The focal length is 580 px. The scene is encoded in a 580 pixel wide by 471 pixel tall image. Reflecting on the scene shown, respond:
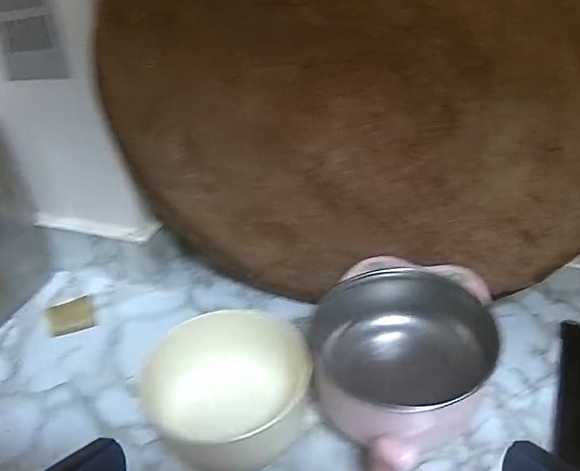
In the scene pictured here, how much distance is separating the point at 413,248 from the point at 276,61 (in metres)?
0.17

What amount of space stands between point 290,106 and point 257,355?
6.97 inches

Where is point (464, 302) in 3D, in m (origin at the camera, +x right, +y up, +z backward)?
(0.120, -0.045, -0.389)

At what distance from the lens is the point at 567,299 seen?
18.83 inches

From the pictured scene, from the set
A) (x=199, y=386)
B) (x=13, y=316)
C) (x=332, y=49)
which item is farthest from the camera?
(x=13, y=316)

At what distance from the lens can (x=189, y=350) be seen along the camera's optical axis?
16.08 inches

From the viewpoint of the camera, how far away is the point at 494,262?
1.360 feet

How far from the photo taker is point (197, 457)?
0.34m

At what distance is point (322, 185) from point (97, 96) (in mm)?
180

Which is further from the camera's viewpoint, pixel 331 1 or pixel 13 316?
pixel 13 316

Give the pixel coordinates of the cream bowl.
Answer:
(229, 403)

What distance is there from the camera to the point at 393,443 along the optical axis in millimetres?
313

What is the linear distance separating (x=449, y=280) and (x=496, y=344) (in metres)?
0.07

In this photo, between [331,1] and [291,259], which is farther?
[291,259]

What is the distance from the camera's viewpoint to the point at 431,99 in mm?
352

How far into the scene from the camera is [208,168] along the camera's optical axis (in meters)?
0.43

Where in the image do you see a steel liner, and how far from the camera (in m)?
[404, 360], 0.396 m

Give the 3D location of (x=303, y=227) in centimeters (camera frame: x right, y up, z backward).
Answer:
(1.0, 0.6, -44.3)

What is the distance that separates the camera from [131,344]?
0.48 meters
